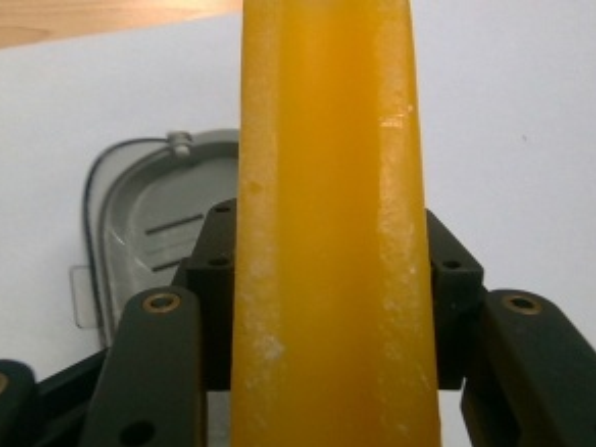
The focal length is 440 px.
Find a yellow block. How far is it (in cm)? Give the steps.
Location: (333, 384)
Opposite edges: (237, 244), (425, 244)
Apparent span = 425 - 237 = 188 px
Physical span ≈ 3.2 cm
Depth = focal length · physical span / apparent span = 440 · 3.2 / 188 = 7.5 cm
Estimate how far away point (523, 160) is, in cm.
26.3
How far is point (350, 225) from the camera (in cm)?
7.5
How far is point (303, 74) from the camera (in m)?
0.080
